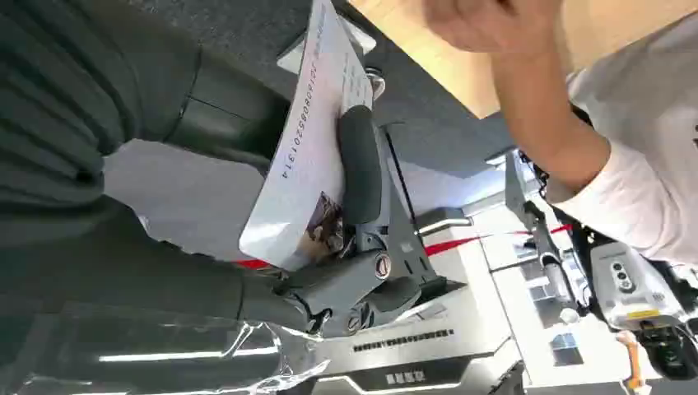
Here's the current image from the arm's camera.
Query: What's the distance from my viewpoint to the spot at (379, 107)?
(A) 2.09 m
(B) 1.12 m
Result: (A)
Query: What's the distance from my viewpoint to the spot at (233, 17)?
(A) 0.57 m
(B) 2.63 m
(C) 1.23 m
(D) 5.65 m
Result: (C)
Query: Need the closer of the spot at (637, 118) and the spot at (640, 331) to the camera.
(A) the spot at (637, 118)
(B) the spot at (640, 331)
Result: (A)
Query: how far is it the spot at (379, 107) to the spot at (618, 79)
(A) 2.77 m
(B) 1.47 m
Result: (B)
